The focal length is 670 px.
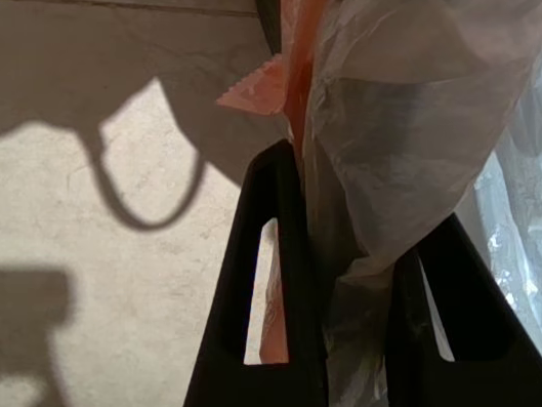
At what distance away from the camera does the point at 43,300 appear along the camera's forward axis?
1.437ft

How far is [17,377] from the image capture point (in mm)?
464

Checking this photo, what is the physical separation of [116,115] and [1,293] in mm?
145

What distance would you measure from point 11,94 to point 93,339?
18.0 cm

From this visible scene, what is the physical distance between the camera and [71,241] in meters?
0.420

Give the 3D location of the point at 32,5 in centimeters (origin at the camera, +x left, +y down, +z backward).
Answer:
(12.7, -10.5, -34.9)

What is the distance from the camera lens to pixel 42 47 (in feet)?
1.182

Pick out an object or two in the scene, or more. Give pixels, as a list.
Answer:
- new bag (436, 29)

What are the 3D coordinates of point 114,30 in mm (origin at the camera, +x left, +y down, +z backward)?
(86, -95, -361)

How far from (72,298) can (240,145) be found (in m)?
0.153

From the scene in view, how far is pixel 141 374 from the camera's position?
1.584 ft

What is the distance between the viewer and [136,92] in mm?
381

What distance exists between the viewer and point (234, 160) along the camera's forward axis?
412 mm

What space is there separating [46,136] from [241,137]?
0.373 feet

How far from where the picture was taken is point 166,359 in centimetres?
48.0
